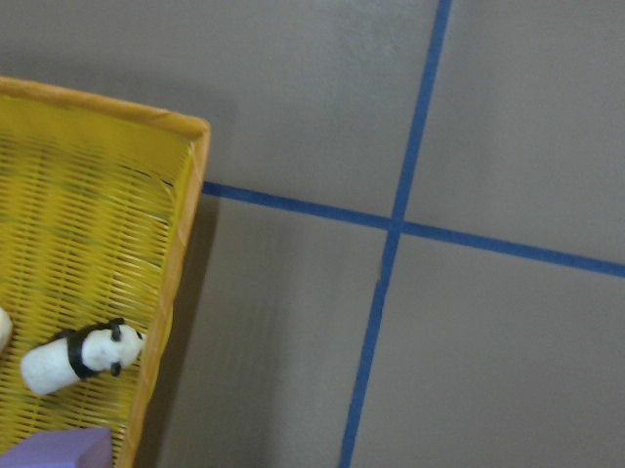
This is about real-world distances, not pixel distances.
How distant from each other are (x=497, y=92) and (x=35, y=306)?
396 millimetres

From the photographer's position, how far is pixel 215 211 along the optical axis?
1.173 feet

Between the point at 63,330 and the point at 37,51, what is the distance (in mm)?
225

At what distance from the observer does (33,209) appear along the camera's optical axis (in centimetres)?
35.1

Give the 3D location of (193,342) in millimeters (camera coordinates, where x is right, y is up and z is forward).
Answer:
(-95, -87, 357)

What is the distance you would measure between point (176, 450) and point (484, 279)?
27.8 cm

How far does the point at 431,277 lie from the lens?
13.87 inches

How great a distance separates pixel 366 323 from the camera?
354 mm

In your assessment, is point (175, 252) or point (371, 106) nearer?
point (175, 252)

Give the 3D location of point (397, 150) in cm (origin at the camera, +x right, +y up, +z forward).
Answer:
(6.6, 6.4, 35.3)

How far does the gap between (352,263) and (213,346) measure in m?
0.128

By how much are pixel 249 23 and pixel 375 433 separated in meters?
0.338

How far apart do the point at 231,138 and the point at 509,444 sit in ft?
1.058

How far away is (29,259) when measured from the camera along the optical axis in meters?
0.353

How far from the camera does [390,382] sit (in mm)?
353

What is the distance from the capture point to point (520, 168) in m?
0.350

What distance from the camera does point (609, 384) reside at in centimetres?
34.7

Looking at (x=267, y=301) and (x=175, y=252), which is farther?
(x=267, y=301)

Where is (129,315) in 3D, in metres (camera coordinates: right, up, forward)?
(-0.143, -0.064, 0.350)

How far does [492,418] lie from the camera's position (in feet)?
1.149
